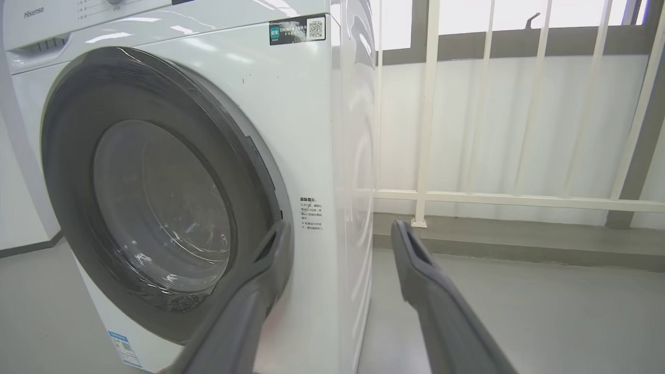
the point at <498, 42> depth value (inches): 40.9
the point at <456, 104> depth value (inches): 45.9
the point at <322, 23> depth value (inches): 10.7
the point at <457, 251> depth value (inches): 45.1
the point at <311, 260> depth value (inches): 15.0
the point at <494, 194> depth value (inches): 47.1
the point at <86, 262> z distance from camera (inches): 19.3
